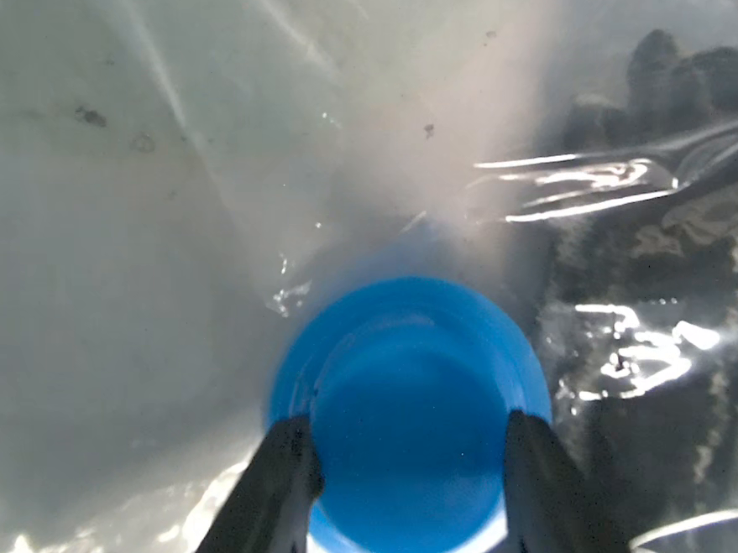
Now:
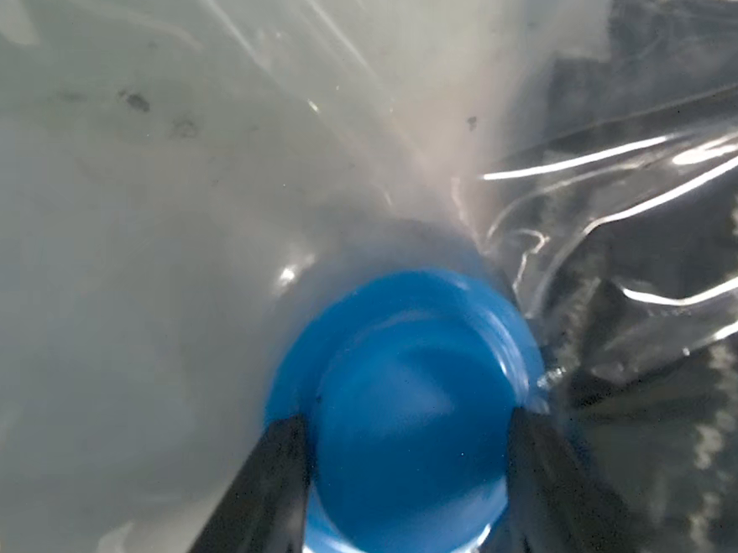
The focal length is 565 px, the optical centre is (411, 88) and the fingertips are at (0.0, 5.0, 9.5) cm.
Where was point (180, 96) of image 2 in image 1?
[136, 112]
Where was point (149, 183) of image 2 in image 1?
[115, 196]
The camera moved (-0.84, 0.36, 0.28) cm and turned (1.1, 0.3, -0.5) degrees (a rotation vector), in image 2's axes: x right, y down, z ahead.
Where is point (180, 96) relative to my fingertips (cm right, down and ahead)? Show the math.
In image 1: (136, 112)
Lens distortion: small
Without the rotation = (136, 112) rotated by (-1.1, -0.3, 0.5) degrees = (132, 121)
Shift in x = 132 - 180 = -48 px
Pixels from centre = 132 - 411 = -279 px
Depth = (focal length * move right - pixels from centre * move ahead) / shift = (565 * (-0.84) - (-279) * 0.28) / (-48) = (-474.6 - (-78.12)) / (-48) = -396.48 / (-48) = 8.3 cm
Right of the camera = (x - centre x) * depth / focal length = (180 - 411) * 8.3 / 565 = -3.4 cm
Down from the camera = (y - centre y) * depth / focal length = (96 - 88) * 8.3 / 565 = 0.1 cm
Offset = (right, down, depth) - fingertips = (-3.4, 0.1, 8.3) - (0.0, 5.0, 9.5) = (-3.4, -4.9, -1.2) cm
If I closed now, would that point be between the fingertips? no
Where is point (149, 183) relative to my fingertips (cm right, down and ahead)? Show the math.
In image 1: (115, 196)
Lens distortion: small
Without the rotation = (115, 196) rotated by (-1.1, -0.3, 0.5) degrees = (109, 205)
Shift in x = 109 - 149 = -40 px
Pixels from centre = 109 - 411 = -302 px
Depth = (focal length * move right - pixels from centre * move ahead) / shift = (565 * (-0.84) - (-302) * 0.28) / (-40) = (-474.6 - (-84.56)) / (-40) = -390.04 / (-40) = 9.8 cm
Right of the camera = (x - centre x) * depth / focal length = (149 - 411) * 9.8 / 565 = -4.5 cm
Down from the camera = (y - centre y) * depth / focal length = (183 - 88) * 9.8 / 565 = 1.6 cm
Offset = (right, down, depth) - fingertips = (-4.5, 1.6, 9.8) - (0.0, 5.0, 9.5) = (-4.5, -3.4, 0.3) cm
If I closed now, would that point be between the fingertips? no
